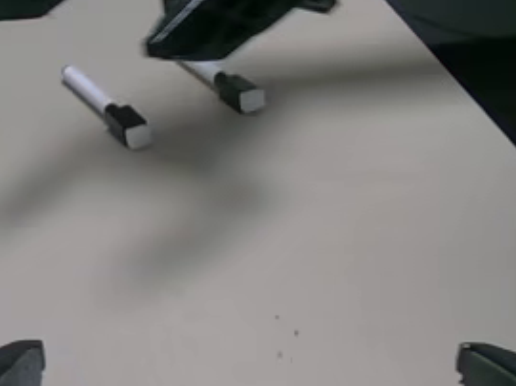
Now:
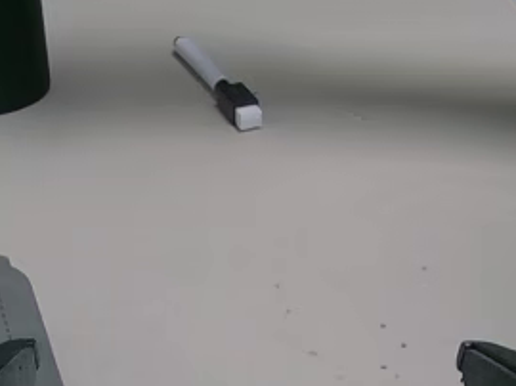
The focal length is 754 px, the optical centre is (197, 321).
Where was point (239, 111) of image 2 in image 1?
[129, 132]
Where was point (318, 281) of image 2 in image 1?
[217, 285]
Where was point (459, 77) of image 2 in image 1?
[334, 78]
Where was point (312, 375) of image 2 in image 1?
[219, 372]
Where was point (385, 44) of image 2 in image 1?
[263, 54]
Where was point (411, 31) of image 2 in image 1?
[287, 39]
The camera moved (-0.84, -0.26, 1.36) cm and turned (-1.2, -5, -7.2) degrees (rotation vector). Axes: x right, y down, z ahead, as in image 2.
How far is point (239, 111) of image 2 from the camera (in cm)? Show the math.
Match in image 1: (129, 132)
Lens distortion: small
Corrected for the turn = (129, 132) rotated by (1.2, 5, 7.2) degrees = (220, 113)
Disparity in x = 220 - 239 = -19 px
Pixels from centre = 220 - 197 = 23 px
Depth = (focal length * move right - pixels from centre * move ahead) / disparity = (754 * (-0.84) - 23 * 1.36) / (-19) = (-633.36 - 31.28) / (-19) = -664.64 / (-19) = 35.0 cm
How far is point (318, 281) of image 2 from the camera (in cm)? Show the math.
Match in image 1: (217, 285)
Lens distortion: small
Corrected for the turn = (217, 285) rotated by (1.2, 5, 7.2) degrees = (288, 276)
Disparity in x = 288 - 318 = -30 px
Pixels from centre = 288 - 197 = 91 px
Depth = (focal length * move right - pixels from centre * move ahead) / disparity = (754 * (-0.84) - 91 * 1.36) / (-30) = (-633.36 - 123.76) / (-30) = -757.12 / (-30) = 25.2 cm
